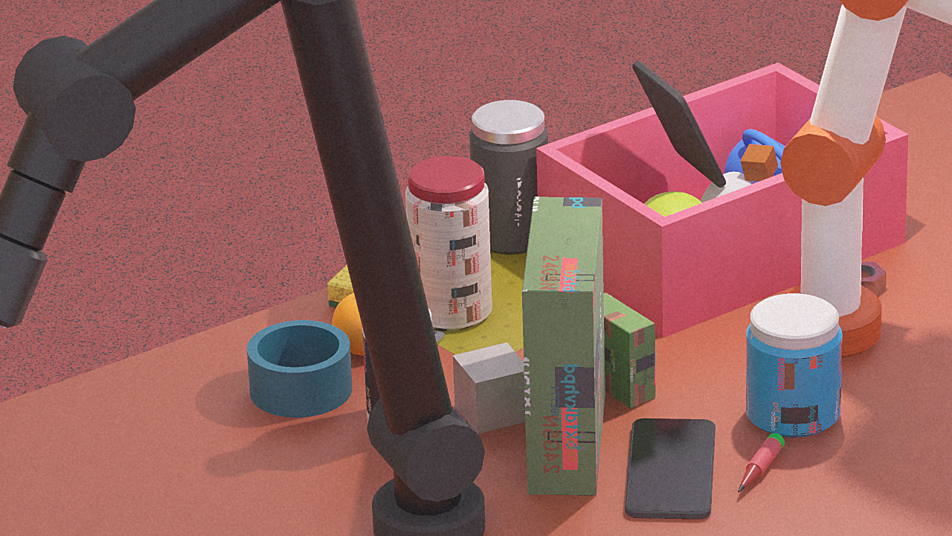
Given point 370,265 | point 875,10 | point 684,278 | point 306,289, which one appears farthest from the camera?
point 306,289

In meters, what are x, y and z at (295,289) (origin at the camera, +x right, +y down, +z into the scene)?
(-0.238, 0.029, 4.930)

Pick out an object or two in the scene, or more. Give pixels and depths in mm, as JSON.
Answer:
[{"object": "phone", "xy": [670, 469], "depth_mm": 3309}]

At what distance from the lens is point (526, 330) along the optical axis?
3212 millimetres

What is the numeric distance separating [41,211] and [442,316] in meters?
0.663

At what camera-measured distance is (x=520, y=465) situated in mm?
3337

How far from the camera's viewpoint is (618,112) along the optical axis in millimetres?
5348

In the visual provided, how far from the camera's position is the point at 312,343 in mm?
3479

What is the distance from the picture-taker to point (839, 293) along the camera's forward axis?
346.8 centimetres

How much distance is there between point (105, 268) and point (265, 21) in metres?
0.773

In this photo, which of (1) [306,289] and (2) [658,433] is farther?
(1) [306,289]

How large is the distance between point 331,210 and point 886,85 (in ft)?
2.822

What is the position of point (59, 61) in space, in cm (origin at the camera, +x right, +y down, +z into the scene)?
(-33.0, -16.3, 295.3)

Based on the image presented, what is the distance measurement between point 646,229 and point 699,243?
5.4 centimetres

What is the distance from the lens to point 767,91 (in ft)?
12.285

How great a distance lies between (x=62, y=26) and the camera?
18.553 ft

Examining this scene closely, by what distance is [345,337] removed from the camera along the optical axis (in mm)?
3449
